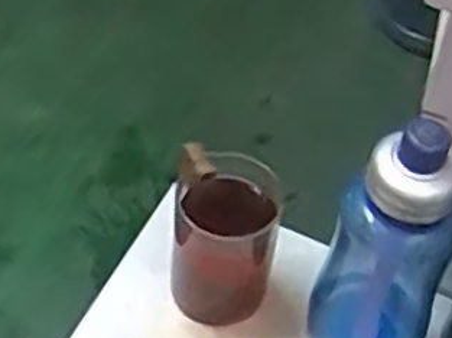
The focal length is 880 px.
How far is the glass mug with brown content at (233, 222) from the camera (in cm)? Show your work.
Opposite edges: (237, 152), (213, 327)
True span ~ 13.6 cm
Span in pixels = sqrt((237 - 213)**2 + (327 - 152)**2) = 177 px
Distance from the camera = focal length * true span / span in pixels = 880 * 13.6 / 177 = 67.6 cm
